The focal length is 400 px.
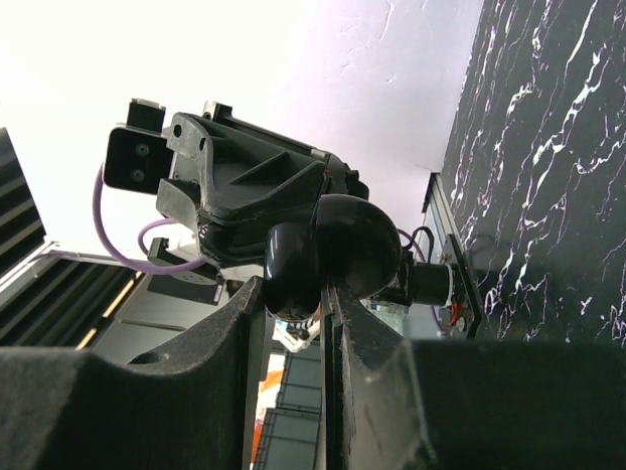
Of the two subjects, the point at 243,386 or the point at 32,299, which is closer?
the point at 243,386

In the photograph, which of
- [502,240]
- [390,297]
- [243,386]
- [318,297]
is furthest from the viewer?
[390,297]

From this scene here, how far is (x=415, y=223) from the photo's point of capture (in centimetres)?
87.2

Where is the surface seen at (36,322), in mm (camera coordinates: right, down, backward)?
(-1747, 554, -2489)

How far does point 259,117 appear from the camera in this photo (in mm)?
782

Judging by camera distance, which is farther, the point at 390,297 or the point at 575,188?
the point at 390,297

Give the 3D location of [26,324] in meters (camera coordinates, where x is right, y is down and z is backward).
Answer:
(-1.795, 0.561, -2.467)

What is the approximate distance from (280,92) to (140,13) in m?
0.279

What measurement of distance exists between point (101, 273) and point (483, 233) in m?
3.188

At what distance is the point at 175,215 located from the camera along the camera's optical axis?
239mm

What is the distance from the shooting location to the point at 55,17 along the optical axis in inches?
28.53

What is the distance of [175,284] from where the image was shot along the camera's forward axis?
1.095m

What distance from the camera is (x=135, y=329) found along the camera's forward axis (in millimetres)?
3069

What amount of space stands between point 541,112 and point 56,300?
9.935 feet

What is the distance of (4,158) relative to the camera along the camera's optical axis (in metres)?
2.116

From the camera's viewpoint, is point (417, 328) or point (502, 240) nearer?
point (502, 240)

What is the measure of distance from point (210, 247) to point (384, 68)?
650 millimetres

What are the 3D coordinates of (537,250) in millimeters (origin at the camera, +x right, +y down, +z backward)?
(203, 14, -352)

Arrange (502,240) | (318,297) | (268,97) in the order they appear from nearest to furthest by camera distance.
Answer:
(318,297) < (502,240) < (268,97)

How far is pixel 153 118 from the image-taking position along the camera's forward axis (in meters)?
0.273

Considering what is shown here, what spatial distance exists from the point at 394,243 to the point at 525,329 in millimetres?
279

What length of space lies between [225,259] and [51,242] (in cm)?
106.2

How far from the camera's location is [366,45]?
2.251ft
